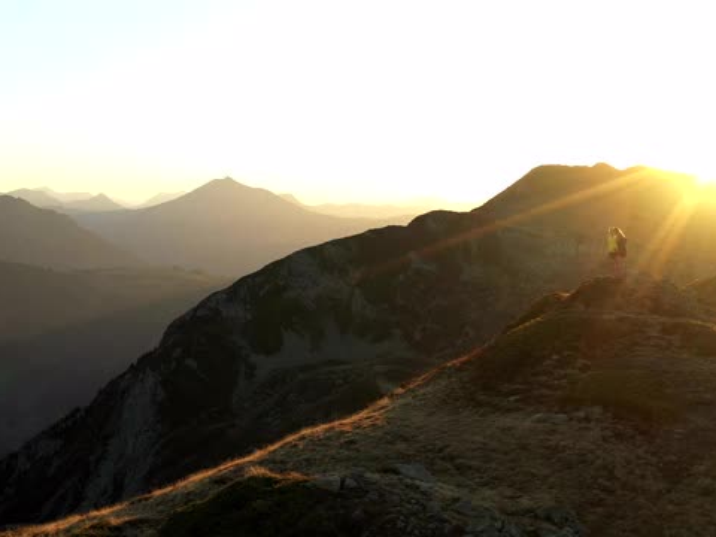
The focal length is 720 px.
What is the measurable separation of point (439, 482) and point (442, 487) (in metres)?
1.78

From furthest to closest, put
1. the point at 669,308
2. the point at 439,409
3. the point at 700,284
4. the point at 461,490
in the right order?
1. the point at 700,284
2. the point at 669,308
3. the point at 439,409
4. the point at 461,490

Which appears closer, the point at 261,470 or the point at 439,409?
the point at 261,470

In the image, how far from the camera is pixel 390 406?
3630 cm

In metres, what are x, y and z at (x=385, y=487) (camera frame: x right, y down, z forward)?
(0.78, 6.18, 20.44)

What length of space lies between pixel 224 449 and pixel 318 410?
37.3 ft

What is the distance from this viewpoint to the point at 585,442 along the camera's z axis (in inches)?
1069

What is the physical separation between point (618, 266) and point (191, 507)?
36245 millimetres

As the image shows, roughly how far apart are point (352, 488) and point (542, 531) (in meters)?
5.42

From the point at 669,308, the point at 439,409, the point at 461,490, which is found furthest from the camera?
the point at 669,308

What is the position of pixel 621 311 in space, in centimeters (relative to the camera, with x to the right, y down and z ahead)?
(1536, 248, 4228)

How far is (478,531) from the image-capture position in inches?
742

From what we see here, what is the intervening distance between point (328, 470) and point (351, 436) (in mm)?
4500

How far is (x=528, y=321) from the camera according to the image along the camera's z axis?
4625 cm

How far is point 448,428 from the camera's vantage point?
3059cm

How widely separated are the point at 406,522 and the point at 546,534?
430cm

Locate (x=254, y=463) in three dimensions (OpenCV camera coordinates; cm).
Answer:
(-424, 797, 2956)

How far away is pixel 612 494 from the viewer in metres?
23.4

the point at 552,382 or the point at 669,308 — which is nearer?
the point at 552,382

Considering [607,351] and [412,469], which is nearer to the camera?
[412,469]

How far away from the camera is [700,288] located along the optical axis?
72848 mm

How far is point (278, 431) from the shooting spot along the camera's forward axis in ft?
259

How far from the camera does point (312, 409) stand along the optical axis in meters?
78.6
